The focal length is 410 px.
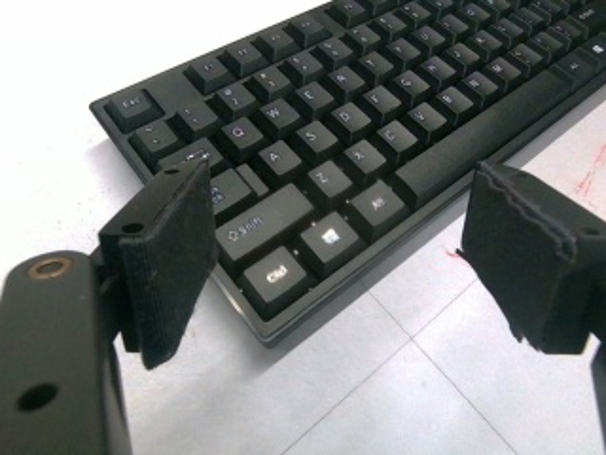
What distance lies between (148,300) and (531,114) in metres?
0.185

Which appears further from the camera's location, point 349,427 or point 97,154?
point 97,154

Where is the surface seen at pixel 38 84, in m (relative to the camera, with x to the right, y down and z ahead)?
(-0.131, -0.071, 0.205)

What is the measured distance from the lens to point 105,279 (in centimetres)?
7.9

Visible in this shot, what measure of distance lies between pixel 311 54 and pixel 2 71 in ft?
0.509

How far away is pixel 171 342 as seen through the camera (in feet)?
0.274

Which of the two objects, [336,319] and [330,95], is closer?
[336,319]

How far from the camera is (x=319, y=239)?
14.6cm

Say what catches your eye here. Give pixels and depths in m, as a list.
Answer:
- keyboard [356,122]: 0.174 m

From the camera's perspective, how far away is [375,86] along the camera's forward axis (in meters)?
0.190

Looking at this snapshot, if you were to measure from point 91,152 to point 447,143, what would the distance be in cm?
15.7

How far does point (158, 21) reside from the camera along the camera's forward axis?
9.26 inches

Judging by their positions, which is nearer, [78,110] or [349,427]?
[349,427]

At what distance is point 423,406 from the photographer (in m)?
0.135

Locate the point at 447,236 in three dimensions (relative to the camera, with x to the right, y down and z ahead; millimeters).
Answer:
(61, 4, 171)

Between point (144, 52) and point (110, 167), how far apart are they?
7.8 cm

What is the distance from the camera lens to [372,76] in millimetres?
190

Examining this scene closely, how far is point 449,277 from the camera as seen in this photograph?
6.32 inches
